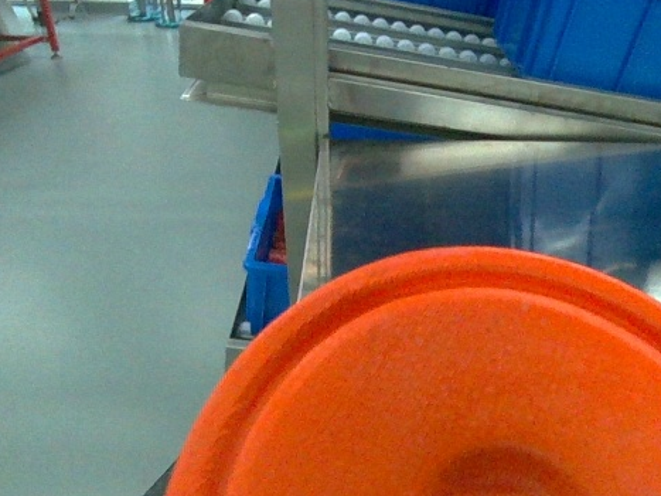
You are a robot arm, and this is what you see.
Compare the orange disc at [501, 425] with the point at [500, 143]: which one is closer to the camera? the orange disc at [501, 425]
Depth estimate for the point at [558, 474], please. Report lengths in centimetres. 7.9 cm
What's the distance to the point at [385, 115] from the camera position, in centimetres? 73.6 cm
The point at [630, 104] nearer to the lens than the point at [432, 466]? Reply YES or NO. NO
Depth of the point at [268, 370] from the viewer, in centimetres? 8.4 cm
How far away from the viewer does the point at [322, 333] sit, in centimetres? 8.5 cm
